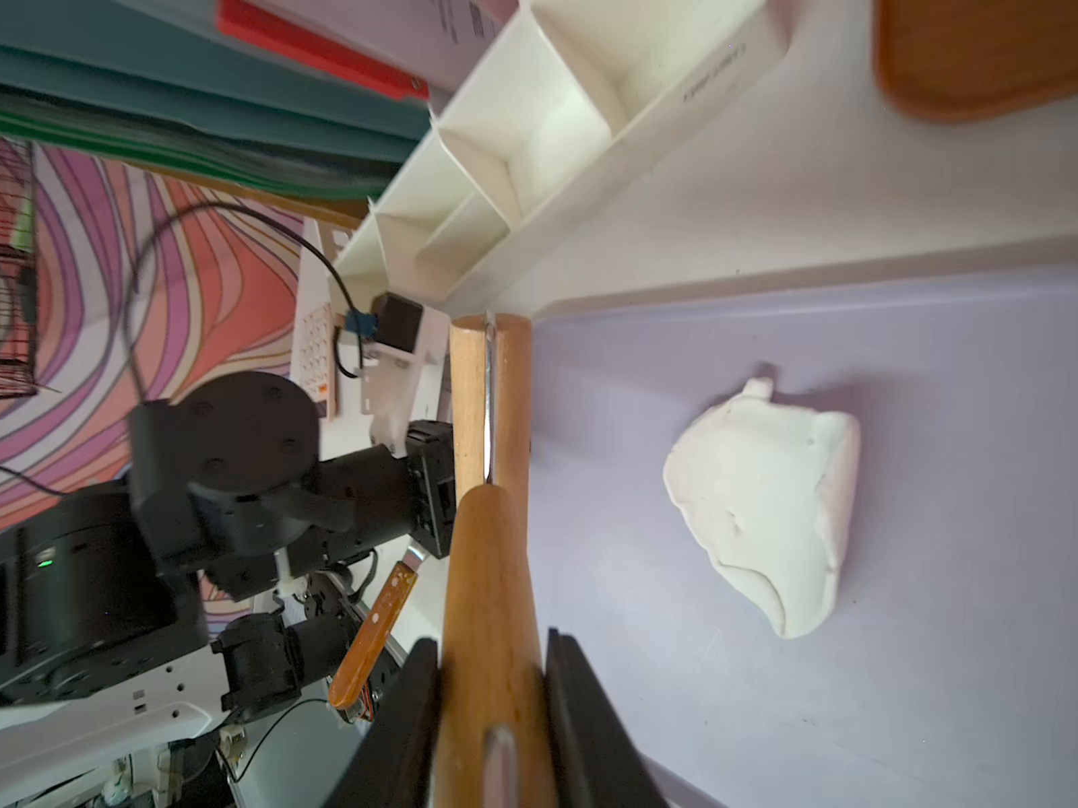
What's the camera depth reading for the organizer seen at (598, 79)?
[A] 14.4 centimeters [B] 25.7 centimeters [C] 82.8 centimeters [D] 46.2 centimeters
Answer: [B]
What's the camera depth reading for the wooden roller seen at (490, 666)?
[A] 7.6 centimeters [B] 12.5 centimeters
Answer: [A]
What's the camera depth reading for the ragged white dough scrap seen at (760, 466)?
[A] 11.9 centimeters [B] 23.7 centimeters
Answer: [B]
How wide does the hand have to open to take the ragged white dough scrap seen at (760, 466)?
[A] 13.6 centimeters [B] 9.7 centimeters
Answer: [B]
How far would I have to move to get from the organizer seen at (598, 79) to the ragged white dough scrap seen at (760, 466) in a straight line?
[A] 46.0 centimeters [B] 10.4 centimeters [C] 21.9 centimeters
Answer: [C]
